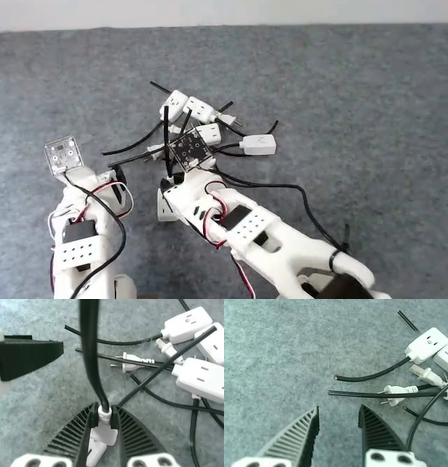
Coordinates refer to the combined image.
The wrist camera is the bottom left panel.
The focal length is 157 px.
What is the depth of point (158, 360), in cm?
20.1
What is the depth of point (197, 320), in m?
0.19
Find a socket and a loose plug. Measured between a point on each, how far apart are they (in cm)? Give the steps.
Socket: at (187, 324), depth ≈ 19.3 cm
Loose plug: at (135, 365), depth ≈ 18.7 cm
Gap in the image plane ≈ 8.2 cm
Depth gap = 19.3 - 18.7 = 0.6 cm
Total distance = √(gap in the image plane² + depth gap²) = √(8.2² + 0.6²) = 8.2 cm
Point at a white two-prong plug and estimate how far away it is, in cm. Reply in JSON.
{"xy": [103, 432], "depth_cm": 12.7}
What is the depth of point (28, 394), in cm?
19.9
